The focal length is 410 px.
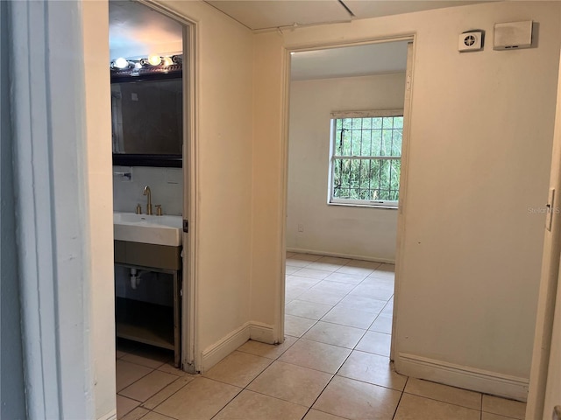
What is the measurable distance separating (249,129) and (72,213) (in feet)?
7.55

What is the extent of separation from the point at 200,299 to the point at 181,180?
992 millimetres

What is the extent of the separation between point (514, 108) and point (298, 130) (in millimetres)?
3730

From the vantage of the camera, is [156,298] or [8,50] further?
[156,298]

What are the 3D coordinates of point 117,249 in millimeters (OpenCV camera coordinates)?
(-1079, 265, 2689)

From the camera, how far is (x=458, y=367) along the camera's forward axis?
240 centimetres

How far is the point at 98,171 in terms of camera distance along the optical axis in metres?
1.71

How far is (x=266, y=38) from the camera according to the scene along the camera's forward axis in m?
2.73

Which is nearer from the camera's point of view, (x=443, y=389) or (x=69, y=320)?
(x=69, y=320)

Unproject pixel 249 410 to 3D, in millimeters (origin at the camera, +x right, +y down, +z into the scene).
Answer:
(-162, 1050, 2115)

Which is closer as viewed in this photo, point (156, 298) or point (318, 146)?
point (156, 298)

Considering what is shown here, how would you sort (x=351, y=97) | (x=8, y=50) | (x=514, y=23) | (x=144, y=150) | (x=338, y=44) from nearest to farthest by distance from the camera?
1. (x=8, y=50)
2. (x=514, y=23)
3. (x=338, y=44)
4. (x=144, y=150)
5. (x=351, y=97)

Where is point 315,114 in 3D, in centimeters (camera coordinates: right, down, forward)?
(48, -132, 559)

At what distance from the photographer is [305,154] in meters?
5.71

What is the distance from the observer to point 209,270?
2500mm

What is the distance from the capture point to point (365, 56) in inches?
168

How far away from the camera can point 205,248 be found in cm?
245

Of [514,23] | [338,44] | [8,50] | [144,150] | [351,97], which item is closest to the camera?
[8,50]

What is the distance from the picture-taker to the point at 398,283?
2.52 metres

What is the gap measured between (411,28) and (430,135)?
0.63 metres

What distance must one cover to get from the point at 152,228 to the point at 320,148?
3.49m

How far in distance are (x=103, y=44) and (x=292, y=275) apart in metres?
3.53

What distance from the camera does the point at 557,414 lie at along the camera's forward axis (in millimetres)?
861
